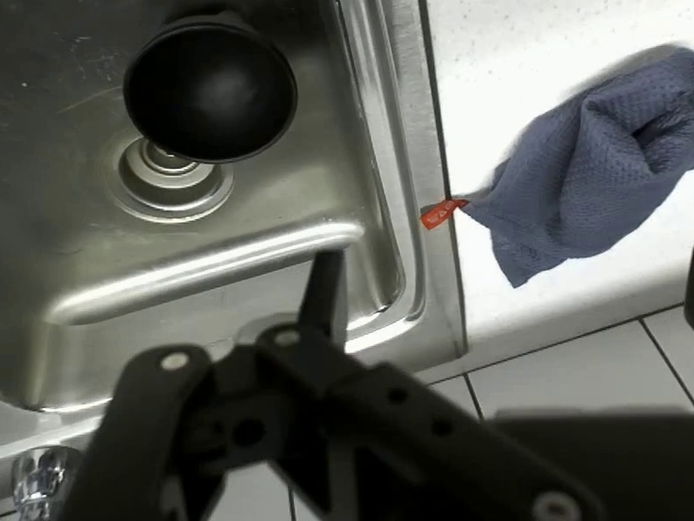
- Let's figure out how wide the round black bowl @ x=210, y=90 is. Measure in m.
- Approximately 0.118 meters.
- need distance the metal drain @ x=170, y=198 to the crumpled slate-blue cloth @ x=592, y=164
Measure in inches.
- Somewhere around 15.6 inches.
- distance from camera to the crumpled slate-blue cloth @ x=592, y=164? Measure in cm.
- Looks like 44.7 centimeters.
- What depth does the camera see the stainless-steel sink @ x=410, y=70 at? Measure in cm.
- Maybe 40.9 centimeters.
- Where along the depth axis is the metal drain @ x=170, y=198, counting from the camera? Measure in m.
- Close to 0.614 meters.
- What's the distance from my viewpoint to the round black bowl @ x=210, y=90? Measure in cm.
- 48.5 centimeters or so.
